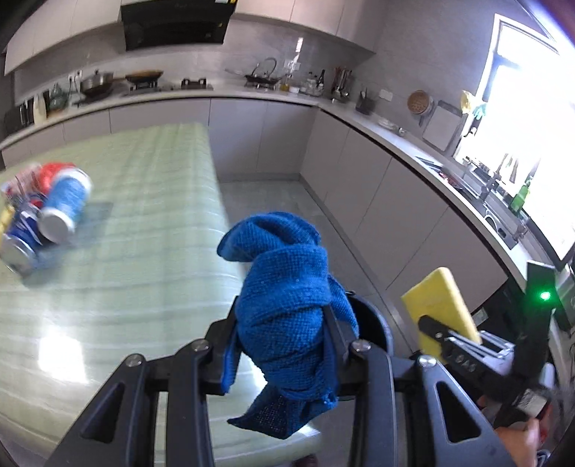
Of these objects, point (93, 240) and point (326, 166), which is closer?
point (93, 240)

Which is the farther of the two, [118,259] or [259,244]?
[118,259]

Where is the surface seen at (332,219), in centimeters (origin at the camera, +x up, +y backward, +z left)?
(11.2, -171.7, -34.2)

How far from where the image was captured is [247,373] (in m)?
0.149

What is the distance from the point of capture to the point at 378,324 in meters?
0.450

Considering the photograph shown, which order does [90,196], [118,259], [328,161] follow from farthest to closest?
[328,161]
[90,196]
[118,259]

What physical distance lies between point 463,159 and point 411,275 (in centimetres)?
88.5

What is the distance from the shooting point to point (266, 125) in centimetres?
162.3

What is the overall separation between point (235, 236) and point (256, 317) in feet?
0.127

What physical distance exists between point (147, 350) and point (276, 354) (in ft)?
0.436

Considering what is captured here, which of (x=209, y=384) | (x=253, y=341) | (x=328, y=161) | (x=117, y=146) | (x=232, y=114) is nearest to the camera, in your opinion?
(x=209, y=384)

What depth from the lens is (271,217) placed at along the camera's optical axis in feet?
0.345

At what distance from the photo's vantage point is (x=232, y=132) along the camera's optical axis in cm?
156.7

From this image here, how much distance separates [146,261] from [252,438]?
0.632 feet

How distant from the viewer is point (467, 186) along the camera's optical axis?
42.03 inches

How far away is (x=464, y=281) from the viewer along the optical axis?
0.780 metres

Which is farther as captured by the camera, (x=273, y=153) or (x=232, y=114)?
(x=273, y=153)

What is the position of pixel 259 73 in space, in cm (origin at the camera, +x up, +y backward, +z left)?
(142.0, -163.2, 22.5)

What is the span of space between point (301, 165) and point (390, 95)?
1.067m

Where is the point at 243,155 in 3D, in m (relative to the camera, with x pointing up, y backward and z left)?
(0.639, -1.746, 0.351)

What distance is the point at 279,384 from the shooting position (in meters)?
0.078

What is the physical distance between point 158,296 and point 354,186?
4.657ft

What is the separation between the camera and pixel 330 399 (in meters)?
0.088
